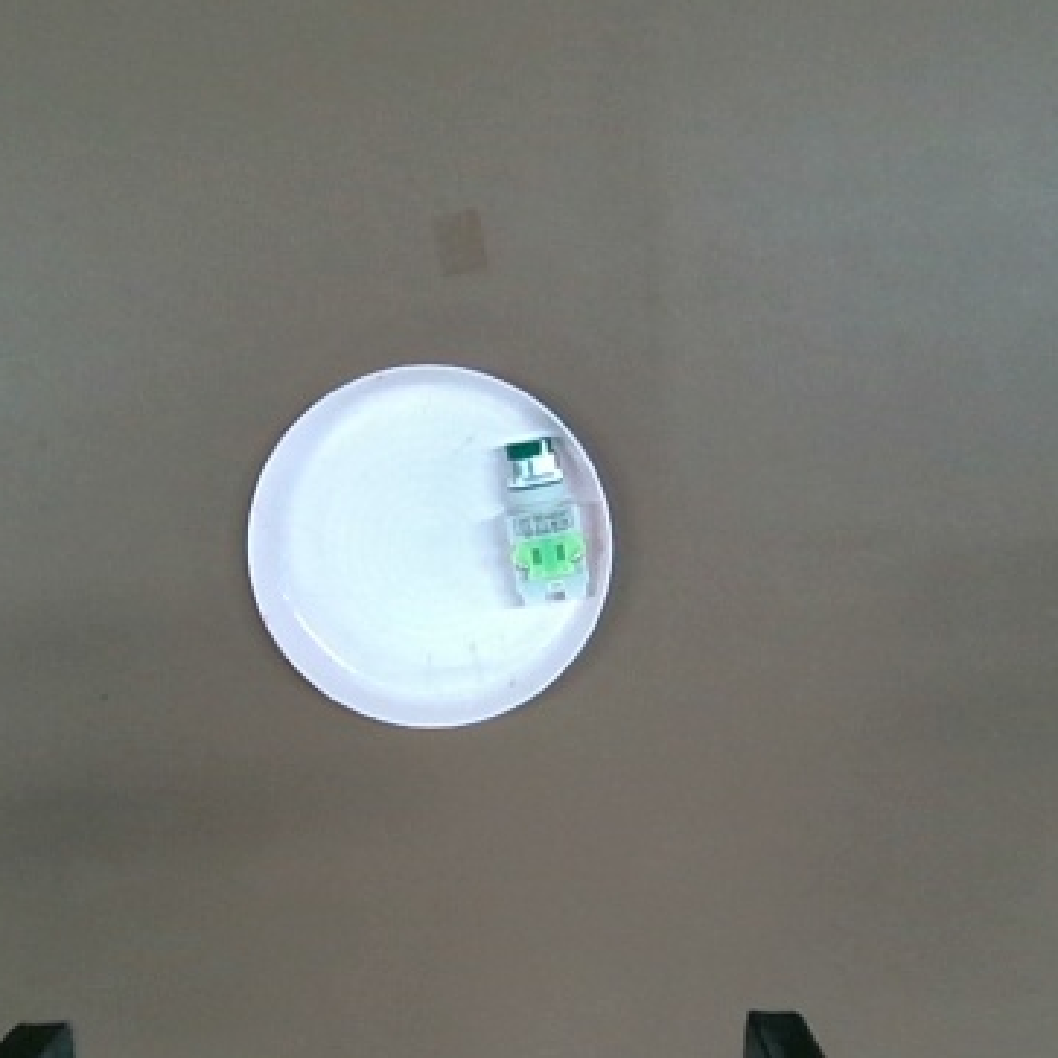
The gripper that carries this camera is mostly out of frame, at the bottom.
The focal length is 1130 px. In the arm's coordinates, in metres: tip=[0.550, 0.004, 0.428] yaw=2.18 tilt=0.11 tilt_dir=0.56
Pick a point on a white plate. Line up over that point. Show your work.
White plate: at (380, 572)
Where the gripper would land: (474, 569)
Gap right in the picture: about -0.049 m
Gap up in the picture: about 0.000 m
Picture right, in the arm's axes = (cos(yaw), sin(yaw)) = (cos(2.18), sin(2.18)) = (-0.572, 0.820)
Picture up, in the arm's axes = (-sin(yaw), cos(yaw)) = (-0.820, -0.572)
Move = gap right * picture right + gap up * picture up = -0.049 * (-0.572, 0.820) + 0.000 * (-0.820, -0.572) = (0.028, -0.040) m
Target = tip + move = (0.550, 0.004) + (0.028, -0.040) = (0.578, -0.036) m
Distance to move = sqrt(0.028^2 + (-0.040)^2) = 0.049 m
Lined up before the move (within 0.02 m)? 0.049 >= 0.02, so no
